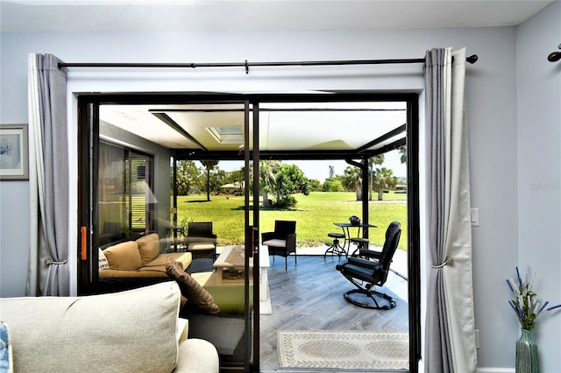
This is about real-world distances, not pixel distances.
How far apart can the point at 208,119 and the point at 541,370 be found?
2.88 m

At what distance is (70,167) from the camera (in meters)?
1.94

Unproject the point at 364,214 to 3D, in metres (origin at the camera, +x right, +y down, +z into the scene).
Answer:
(2.08, 0.71, 6.61)

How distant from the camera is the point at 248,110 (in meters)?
2.00

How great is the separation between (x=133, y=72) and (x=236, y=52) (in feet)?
2.46

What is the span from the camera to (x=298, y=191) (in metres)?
6.96

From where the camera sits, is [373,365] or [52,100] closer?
[52,100]

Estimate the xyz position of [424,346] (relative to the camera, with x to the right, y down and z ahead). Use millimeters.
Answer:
(1001, 1110, 1849)

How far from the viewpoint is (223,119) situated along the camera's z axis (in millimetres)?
2057

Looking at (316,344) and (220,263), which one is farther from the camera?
(316,344)

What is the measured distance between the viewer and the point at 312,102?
2.05m

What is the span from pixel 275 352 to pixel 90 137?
2.34 meters

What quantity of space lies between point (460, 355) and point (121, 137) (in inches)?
111

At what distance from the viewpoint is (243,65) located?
5.98ft

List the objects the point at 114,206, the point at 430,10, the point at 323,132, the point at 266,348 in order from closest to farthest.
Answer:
the point at 430,10 < the point at 114,206 < the point at 266,348 < the point at 323,132

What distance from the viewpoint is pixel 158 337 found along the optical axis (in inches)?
45.6

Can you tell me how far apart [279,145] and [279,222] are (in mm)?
1757

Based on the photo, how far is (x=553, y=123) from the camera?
1688 mm

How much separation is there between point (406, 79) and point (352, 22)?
55 centimetres

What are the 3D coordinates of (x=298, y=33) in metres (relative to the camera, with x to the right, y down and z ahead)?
(0.13, -1.11, 1.93)

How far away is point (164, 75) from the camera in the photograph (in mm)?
1920

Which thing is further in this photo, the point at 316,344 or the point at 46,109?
the point at 316,344

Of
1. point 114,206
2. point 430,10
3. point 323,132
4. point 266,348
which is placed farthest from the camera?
point 323,132
